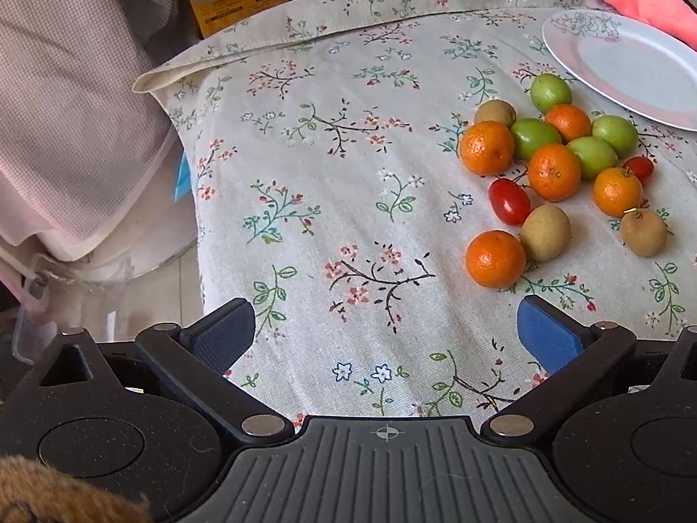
To get the white plate at (630, 61) over to the small orange fruit at (497, 259), would it have to go right or left in the image? Format: JSON -> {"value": "left"}
Tell me whether the floral cloth at (320, 118) is left or right of the small orange fruit at (497, 259) in the image. Format: JSON -> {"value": "left"}
would the small orange fruit at (497, 259) travel farther from the camera or closer to it on its way to the floral cloth at (320, 118)? Format: JSON -> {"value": "farther"}
When the small orange fruit at (497, 259) is moved to the floral cloth at (320, 118), is the motion up or down in the image? Format: JSON -> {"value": "up"}
Is the small orange fruit at (497, 259) wider than a width of 5 centimetres? Format: JSON -> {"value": false}
in terms of distance from the camera, is the small orange fruit at (497, 259) farther or closer than the white plate at (630, 61)? Format: JSON -> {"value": "closer"}
